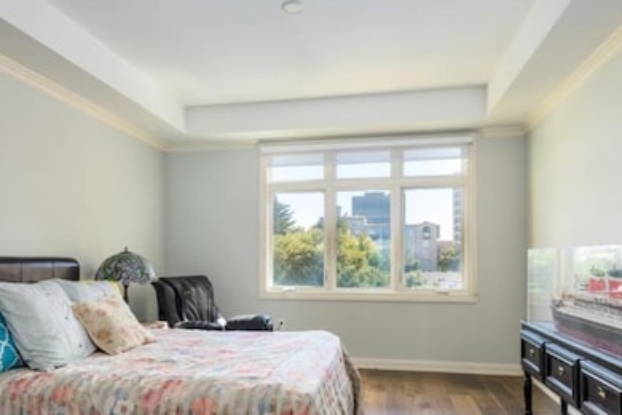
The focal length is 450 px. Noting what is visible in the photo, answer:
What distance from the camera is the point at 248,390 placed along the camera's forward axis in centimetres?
175

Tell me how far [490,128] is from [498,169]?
428 millimetres

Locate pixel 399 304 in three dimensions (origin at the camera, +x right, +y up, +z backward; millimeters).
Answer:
(927, -1037, -4735)

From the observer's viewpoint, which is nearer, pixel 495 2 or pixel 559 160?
pixel 495 2

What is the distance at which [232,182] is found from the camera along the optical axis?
5.16 meters

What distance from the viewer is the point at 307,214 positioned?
510 centimetres

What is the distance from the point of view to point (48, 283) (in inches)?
99.7

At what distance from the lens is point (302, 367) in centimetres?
206

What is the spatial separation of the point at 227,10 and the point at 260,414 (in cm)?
246

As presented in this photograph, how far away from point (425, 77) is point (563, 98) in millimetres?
1103

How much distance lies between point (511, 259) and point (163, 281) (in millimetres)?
3415

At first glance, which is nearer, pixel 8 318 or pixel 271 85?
pixel 8 318

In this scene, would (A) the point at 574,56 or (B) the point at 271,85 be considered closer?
(A) the point at 574,56

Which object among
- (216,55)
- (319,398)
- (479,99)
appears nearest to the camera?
(319,398)

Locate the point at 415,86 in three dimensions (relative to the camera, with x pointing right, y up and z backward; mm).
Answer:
(959, 1095, -4375)

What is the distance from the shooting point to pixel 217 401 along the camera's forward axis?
1.73 metres

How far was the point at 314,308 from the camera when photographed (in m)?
4.87

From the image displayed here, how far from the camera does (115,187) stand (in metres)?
4.22

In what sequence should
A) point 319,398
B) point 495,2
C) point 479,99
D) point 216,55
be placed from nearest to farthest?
point 319,398 → point 495,2 → point 216,55 → point 479,99

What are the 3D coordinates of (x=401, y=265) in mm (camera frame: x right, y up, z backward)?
(956, -643, -4843)

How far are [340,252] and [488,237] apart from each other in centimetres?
153

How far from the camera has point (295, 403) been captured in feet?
5.53

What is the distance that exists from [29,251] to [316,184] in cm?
290
